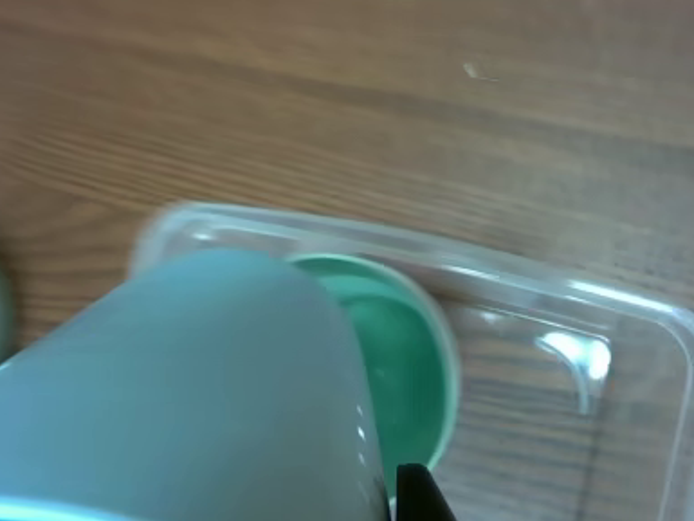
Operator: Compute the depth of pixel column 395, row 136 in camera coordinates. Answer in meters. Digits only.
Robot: 0.290
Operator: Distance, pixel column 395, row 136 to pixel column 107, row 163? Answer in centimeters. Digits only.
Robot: 16.1
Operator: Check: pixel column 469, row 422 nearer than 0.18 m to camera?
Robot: no
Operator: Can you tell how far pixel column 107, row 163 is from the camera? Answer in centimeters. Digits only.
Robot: 33.1
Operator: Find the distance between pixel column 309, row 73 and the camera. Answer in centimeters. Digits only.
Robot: 30.6
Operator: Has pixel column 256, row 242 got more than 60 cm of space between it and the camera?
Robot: no
